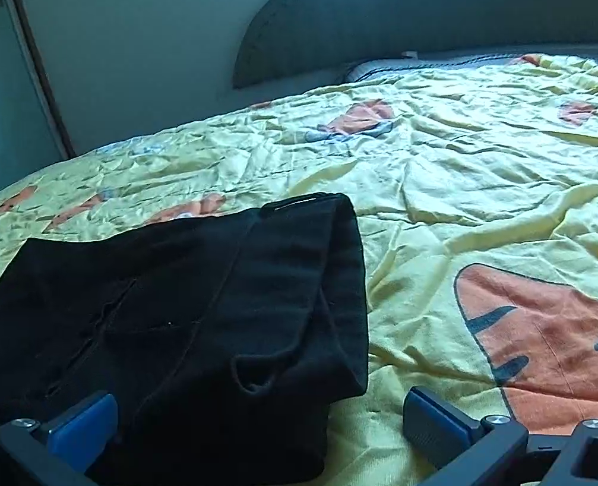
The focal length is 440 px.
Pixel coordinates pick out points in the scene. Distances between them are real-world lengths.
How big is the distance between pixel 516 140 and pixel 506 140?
0.034ft

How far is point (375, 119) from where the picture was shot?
51.6 cm

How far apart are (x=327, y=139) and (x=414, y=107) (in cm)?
14.3

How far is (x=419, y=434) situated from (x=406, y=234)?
0.476 ft

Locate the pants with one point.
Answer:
[179, 333]

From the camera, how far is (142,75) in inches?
55.44

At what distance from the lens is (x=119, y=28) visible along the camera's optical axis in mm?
1337

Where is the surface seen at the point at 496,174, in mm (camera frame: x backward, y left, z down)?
(-291, -140, -51)

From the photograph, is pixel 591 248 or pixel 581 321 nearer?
pixel 581 321

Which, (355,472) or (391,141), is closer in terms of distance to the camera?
(355,472)

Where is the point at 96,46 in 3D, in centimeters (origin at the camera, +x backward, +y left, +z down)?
(-137.3, 70.7, -73.1)

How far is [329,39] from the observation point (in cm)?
126.4

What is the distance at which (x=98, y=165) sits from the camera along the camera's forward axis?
2.358 ft

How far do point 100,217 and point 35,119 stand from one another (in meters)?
1.358

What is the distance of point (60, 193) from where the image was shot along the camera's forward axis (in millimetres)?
624

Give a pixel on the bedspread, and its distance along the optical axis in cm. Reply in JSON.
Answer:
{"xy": [534, 177], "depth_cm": 27.5}

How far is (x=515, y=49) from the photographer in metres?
1.177

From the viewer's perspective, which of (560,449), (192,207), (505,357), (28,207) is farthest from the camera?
(28,207)

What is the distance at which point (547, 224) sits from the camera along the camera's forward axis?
214mm
